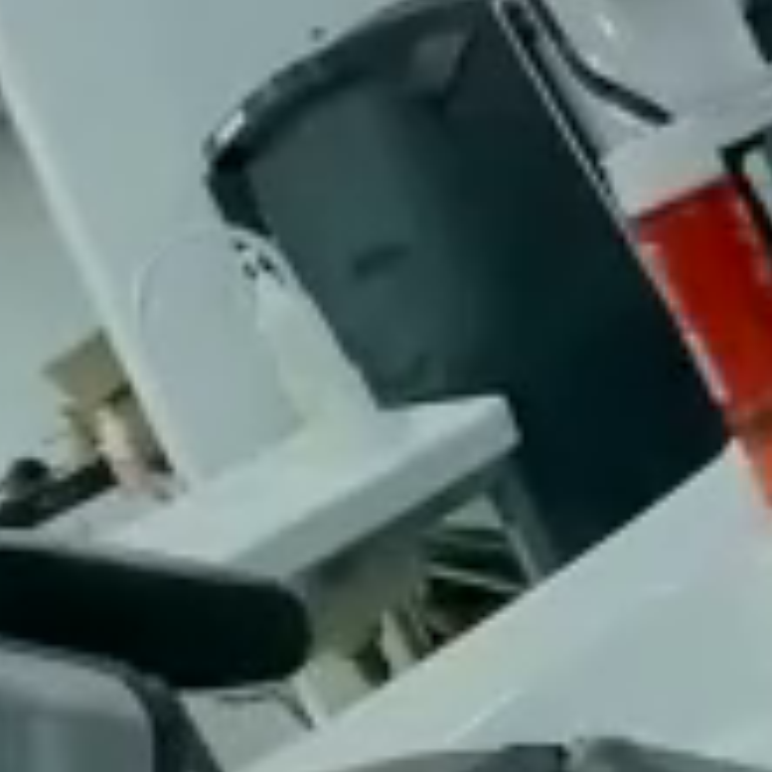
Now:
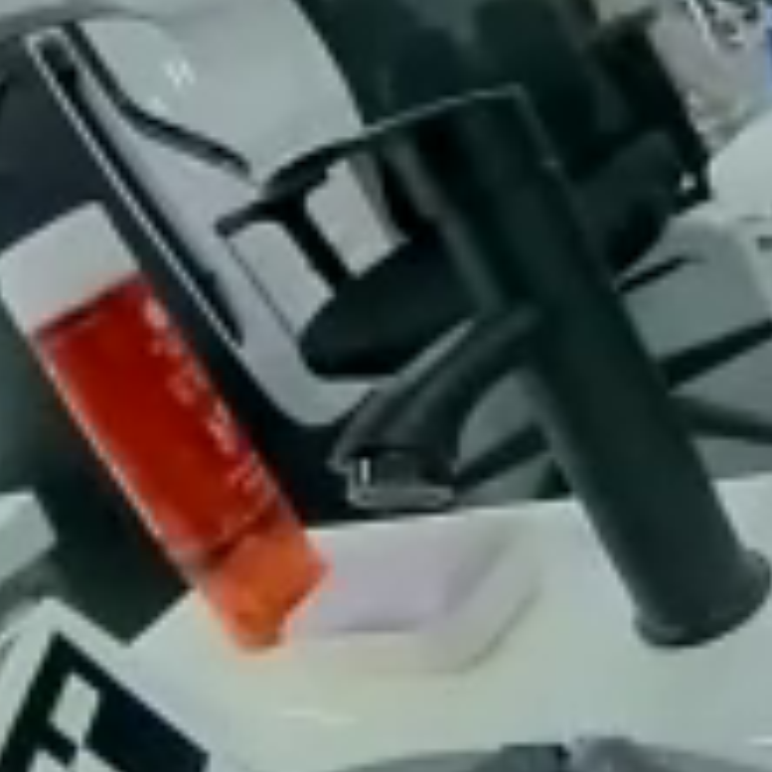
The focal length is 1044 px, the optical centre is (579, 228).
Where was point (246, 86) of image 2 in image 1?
[674, 53]
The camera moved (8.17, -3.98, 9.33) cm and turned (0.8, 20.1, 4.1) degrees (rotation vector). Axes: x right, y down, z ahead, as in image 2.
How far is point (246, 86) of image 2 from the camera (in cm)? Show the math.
In image 1: (674, 53)
Lens distortion: too large to triangulate
Depth ~ 306.1 cm
